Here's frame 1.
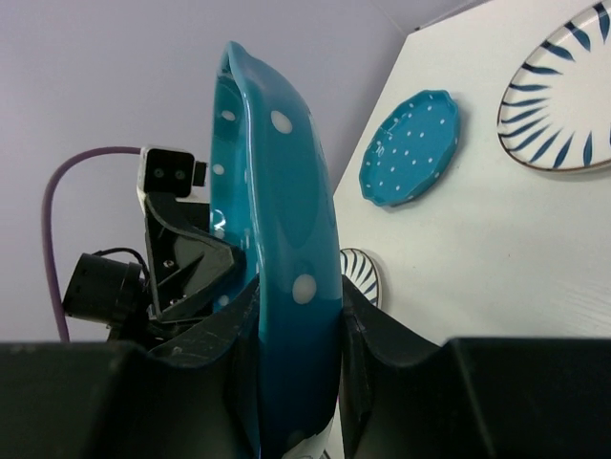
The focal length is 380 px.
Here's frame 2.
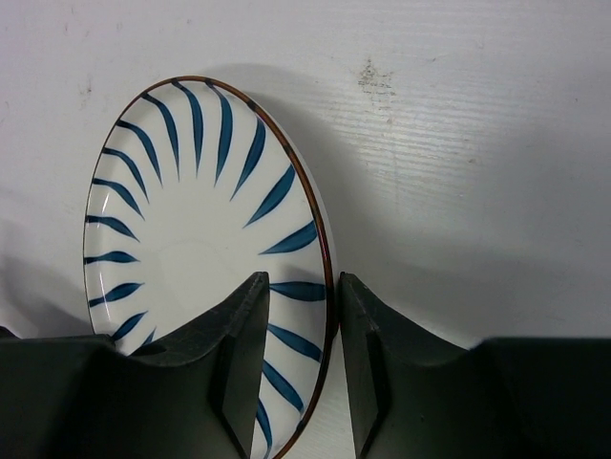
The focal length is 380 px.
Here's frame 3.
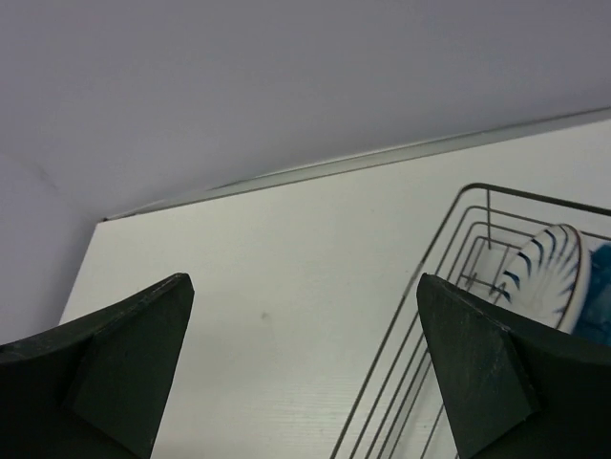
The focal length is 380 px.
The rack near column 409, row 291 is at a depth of 522 millimeters.
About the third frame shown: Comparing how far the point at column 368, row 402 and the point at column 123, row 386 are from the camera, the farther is the point at column 368, row 402.
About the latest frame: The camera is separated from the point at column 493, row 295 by 475 millimeters.
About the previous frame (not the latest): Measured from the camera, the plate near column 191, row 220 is 208 millimeters away.
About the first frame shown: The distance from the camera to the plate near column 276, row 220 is 99 millimeters.
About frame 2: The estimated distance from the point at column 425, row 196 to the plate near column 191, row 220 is 123 millimeters.
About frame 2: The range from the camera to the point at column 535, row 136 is 146 millimeters.
